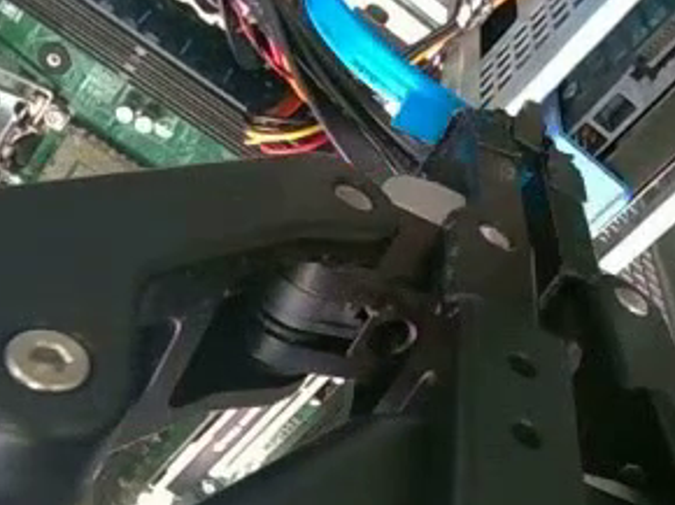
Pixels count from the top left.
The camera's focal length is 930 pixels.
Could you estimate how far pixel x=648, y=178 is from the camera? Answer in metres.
The distance between the lens and pixel x=648, y=178 is 0.191 metres.
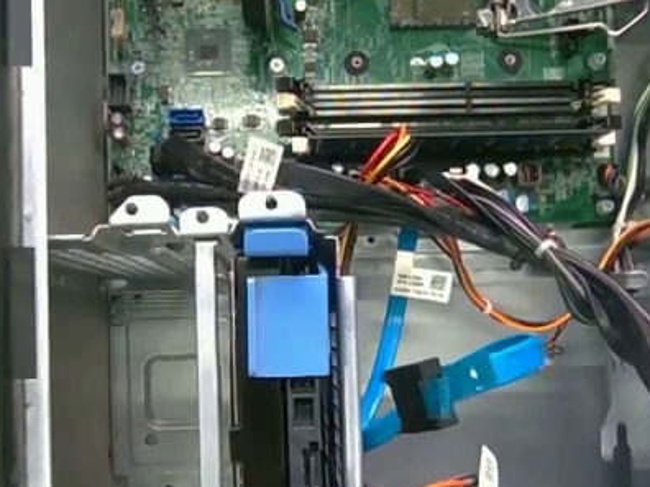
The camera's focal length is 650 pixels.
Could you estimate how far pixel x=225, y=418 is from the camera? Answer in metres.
The distance between the lens and pixel x=225, y=418 is 0.169 metres.
